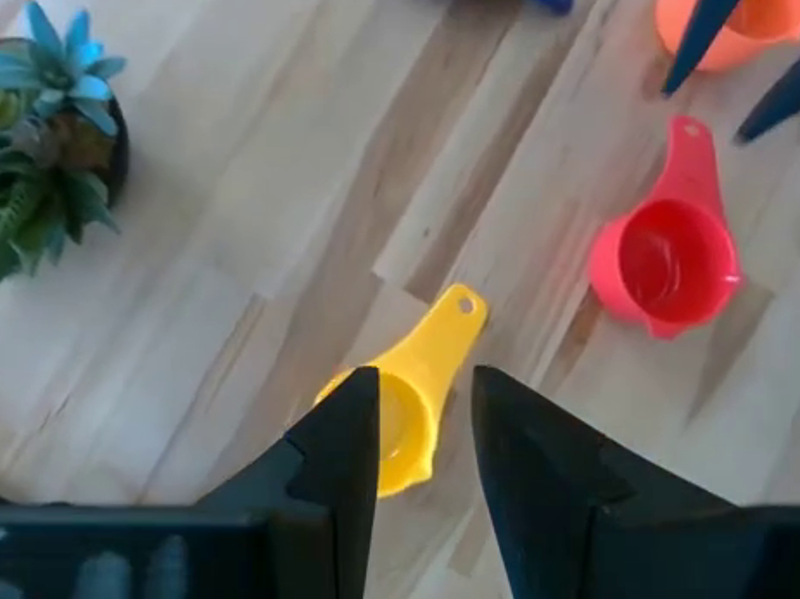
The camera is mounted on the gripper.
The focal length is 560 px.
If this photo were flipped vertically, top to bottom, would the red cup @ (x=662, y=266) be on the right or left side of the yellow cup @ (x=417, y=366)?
Right
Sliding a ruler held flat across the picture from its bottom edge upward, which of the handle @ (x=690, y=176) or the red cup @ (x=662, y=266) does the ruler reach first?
The red cup
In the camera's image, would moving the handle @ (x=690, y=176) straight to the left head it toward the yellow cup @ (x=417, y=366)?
Yes
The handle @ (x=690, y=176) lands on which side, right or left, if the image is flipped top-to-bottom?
Right
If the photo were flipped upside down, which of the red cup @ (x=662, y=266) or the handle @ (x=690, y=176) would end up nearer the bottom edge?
The handle
